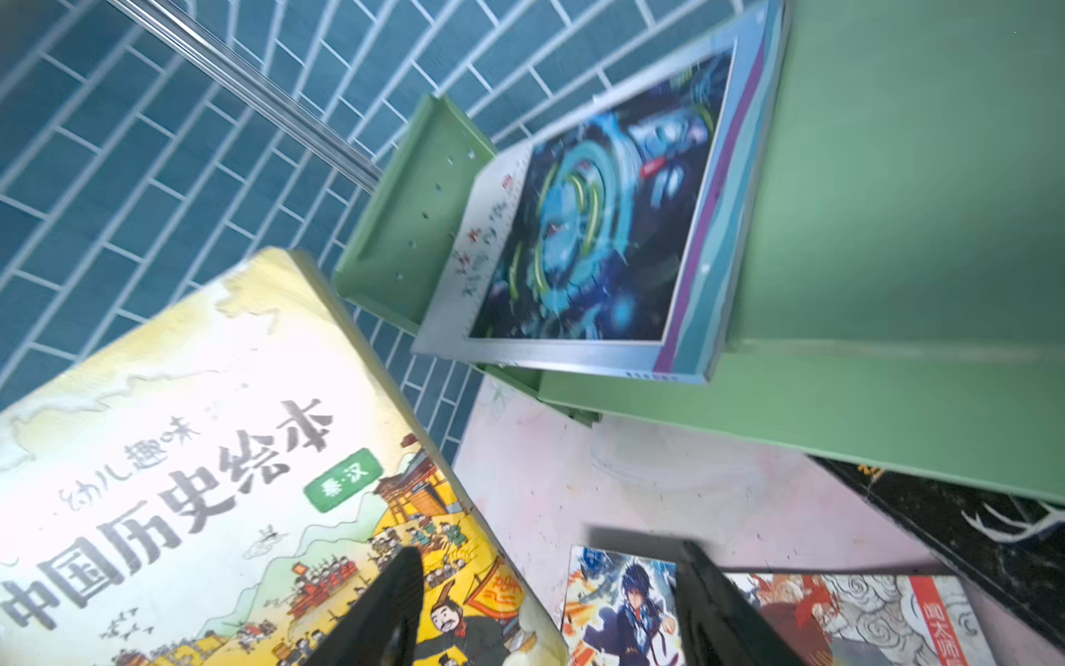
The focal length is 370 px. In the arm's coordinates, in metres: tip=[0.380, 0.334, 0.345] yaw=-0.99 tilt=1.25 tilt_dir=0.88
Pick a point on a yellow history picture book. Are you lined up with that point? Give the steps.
Yellow history picture book: pixel (223, 475)
Going straight down, the gripper lands at: (819, 622)
Gap right in the picture ≈ -0.109 m
Gap up in the picture ≈ 0.033 m
Picture right, in the arm's axes = (cos(yaw), sin(yaw)) = (cos(-0.99), sin(-0.99)) = (0.549, -0.836)
Picture up, in the arm's axes = (-sin(yaw), cos(yaw)) = (0.836, 0.549)
Move = gap right × picture right + gap up × picture up = -0.109 × (0.549, -0.836) + 0.033 × (0.836, 0.549) = (-0.032, 0.109) m
New position = tip + move = (0.380, 0.334) + (-0.032, 0.109) = (0.348, 0.443) m
Distance to move = √((-0.032)² + 0.109²) = 0.114 m
Lined up (within 0.02 m)? 0.114 ≥ 0.02, so no
